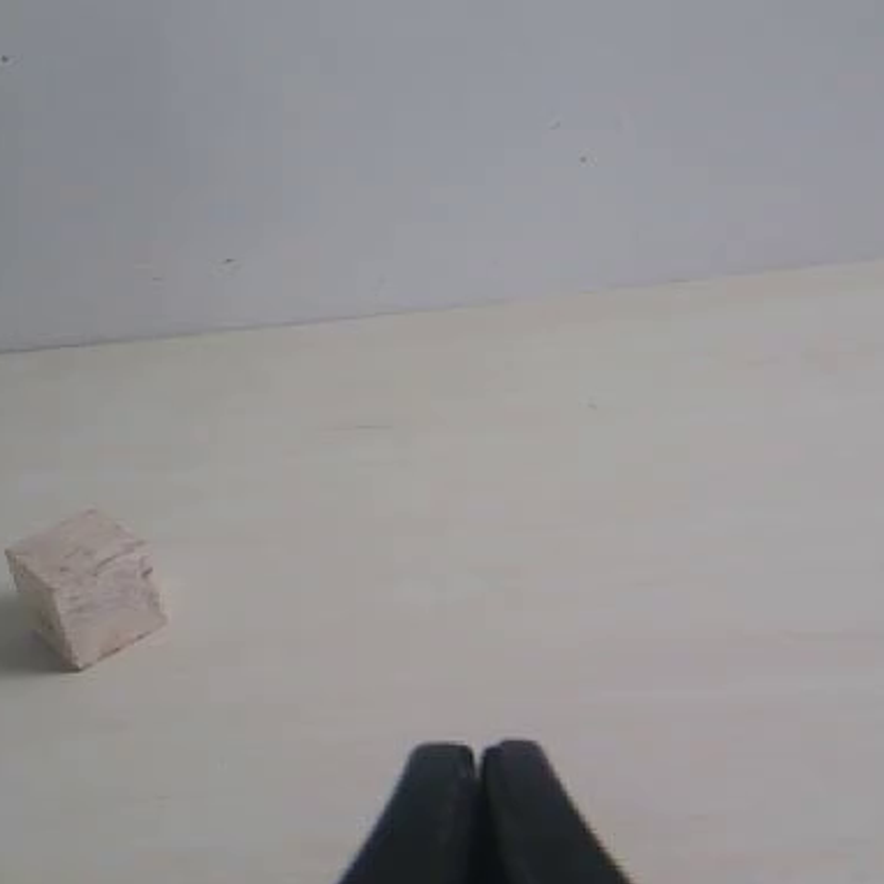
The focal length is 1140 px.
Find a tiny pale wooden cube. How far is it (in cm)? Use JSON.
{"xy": [84, 572], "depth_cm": 42.1}
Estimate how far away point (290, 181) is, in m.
0.64
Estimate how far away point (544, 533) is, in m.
0.49
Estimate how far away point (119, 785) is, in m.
0.38
